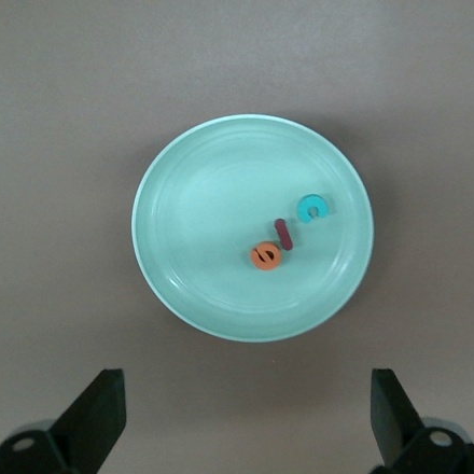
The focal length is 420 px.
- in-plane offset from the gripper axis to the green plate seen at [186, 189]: left 6.4 centimeters, up 7.2 centimeters
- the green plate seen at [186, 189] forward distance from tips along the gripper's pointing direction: 19.0 centimeters
